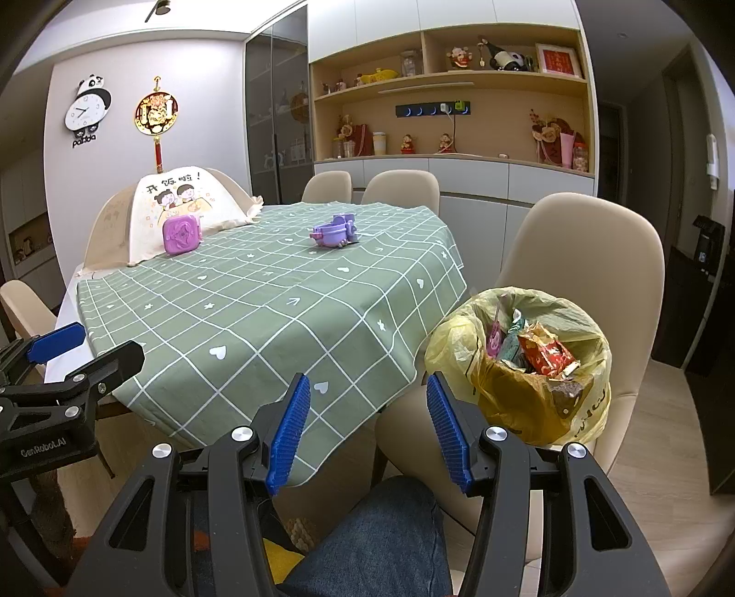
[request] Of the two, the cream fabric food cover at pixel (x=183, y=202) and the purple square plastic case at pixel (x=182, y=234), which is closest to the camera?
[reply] purple square plastic case
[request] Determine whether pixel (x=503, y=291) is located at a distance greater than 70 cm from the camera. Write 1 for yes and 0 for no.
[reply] 0
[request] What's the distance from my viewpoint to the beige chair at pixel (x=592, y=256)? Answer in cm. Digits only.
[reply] 46.3
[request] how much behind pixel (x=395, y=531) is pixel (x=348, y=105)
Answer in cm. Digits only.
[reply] 137.4
